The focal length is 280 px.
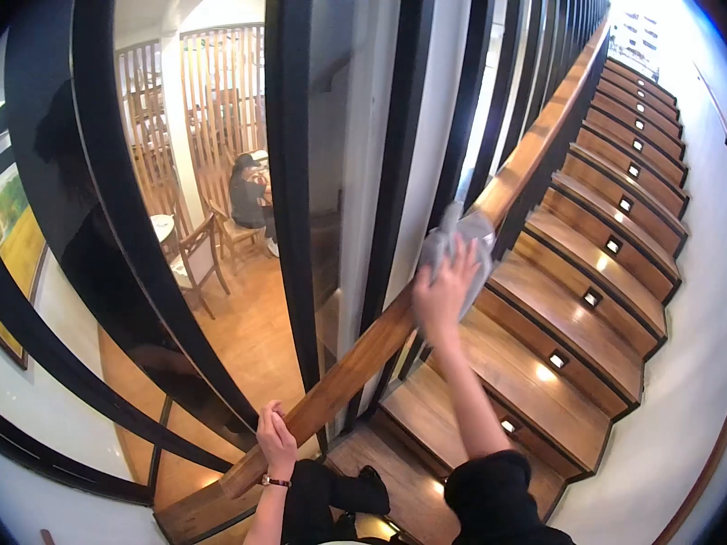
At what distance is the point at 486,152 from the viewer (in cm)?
52.2

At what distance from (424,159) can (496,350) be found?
0.99m

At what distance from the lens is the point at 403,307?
0.47m

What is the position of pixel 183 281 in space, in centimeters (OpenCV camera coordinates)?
(-167.7, 8.0, 222.2)

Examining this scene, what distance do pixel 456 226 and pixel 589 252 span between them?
4.037ft

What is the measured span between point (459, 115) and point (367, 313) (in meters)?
0.39

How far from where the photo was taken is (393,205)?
36.9cm

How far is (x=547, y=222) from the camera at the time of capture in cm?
123.0

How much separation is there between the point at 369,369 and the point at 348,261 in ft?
0.61

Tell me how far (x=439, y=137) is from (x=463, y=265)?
220 mm

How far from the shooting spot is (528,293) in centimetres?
109.9

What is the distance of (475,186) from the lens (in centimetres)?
56.9

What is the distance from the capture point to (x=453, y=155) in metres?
0.42

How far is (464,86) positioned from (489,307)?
3.343ft

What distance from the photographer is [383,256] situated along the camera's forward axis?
0.45 m

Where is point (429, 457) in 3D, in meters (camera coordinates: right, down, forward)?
(0.300, 0.814, 1.013)

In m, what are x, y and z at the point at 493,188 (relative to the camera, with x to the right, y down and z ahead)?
(0.261, -0.169, 0.503)

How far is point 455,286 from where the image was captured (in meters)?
0.43
